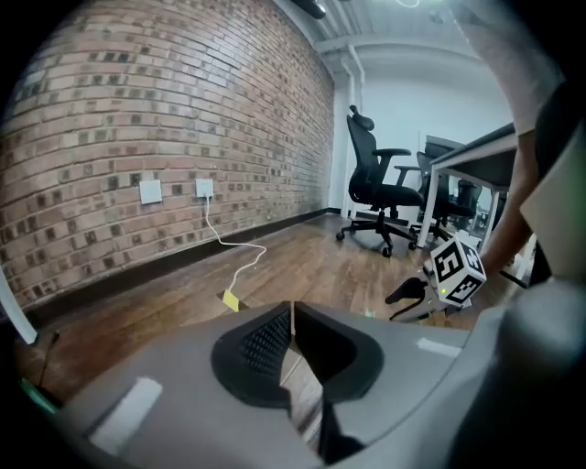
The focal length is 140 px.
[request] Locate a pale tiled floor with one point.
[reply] No pale tiled floor visible
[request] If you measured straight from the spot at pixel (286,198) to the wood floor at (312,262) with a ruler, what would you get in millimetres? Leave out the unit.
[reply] 712
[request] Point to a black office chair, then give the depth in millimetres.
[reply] (375,188), 824mm
